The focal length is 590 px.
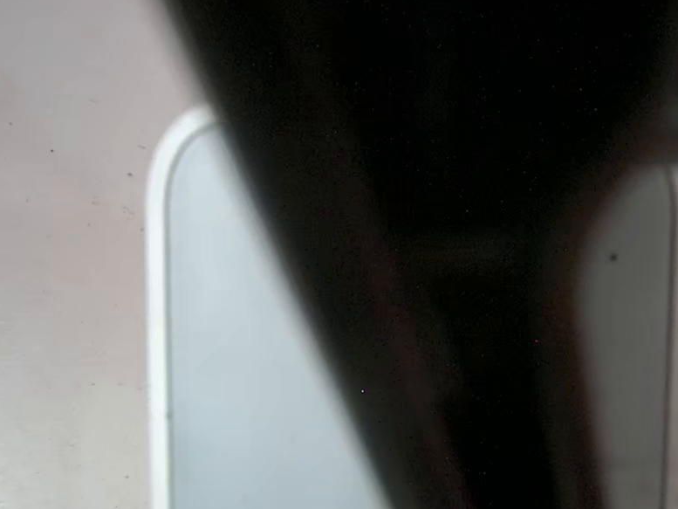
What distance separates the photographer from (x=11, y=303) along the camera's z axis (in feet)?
0.902

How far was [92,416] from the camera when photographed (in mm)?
258

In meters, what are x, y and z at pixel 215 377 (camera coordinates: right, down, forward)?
(-0.014, 0.013, 0.067)

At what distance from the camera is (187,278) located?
6.9 centimetres

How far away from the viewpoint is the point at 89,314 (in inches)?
10.96

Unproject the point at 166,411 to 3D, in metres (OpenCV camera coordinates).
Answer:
(-0.019, 0.017, 0.067)

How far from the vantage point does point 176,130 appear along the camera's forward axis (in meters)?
0.072

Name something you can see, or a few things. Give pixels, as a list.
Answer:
- flat white box (297, 450)

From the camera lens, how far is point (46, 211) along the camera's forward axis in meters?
0.298

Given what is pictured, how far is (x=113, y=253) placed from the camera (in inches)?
11.57

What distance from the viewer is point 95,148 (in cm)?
31.8
